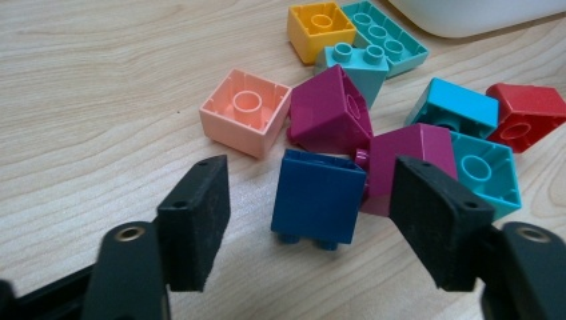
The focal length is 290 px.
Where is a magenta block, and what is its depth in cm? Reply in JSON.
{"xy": [329, 130], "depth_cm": 13.1}
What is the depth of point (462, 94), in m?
0.135
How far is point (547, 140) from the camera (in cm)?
16.8
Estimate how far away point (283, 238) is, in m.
0.116
